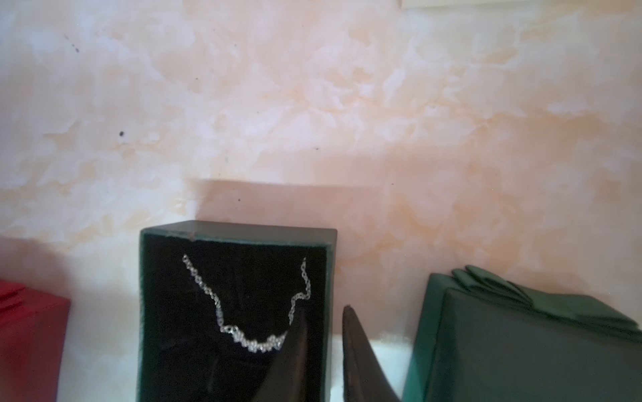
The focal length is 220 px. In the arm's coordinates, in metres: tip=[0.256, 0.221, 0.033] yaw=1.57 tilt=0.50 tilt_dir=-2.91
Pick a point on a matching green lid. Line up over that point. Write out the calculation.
Matching green lid: pixel (521, 347)
Spot straight below the gripper: (323, 322)
Error right in the picture ≈ 0.077 m
Error up in the picture ≈ -0.004 m
Picture right, in the arm's axes = (cos(yaw), sin(yaw)) = (cos(1.57), sin(1.57)) = (0.001, 1.000)
Picture up, in the arm's axes = (-sin(yaw), cos(yaw)) = (-1.000, 0.001)
Move = error right × picture right + error up × picture up = 0.077 × (0.001, 1.000) + (-0.004) × (-1.000, 0.001) = (0.004, 0.077) m
Target = tip + move = (0.256, 0.221) + (0.004, 0.077) = (0.260, 0.298) m
Length of the move = √(0.004² + 0.077²) = 0.077 m
Already lined up (within 0.02 m)? 0.077 ≥ 0.02, so no
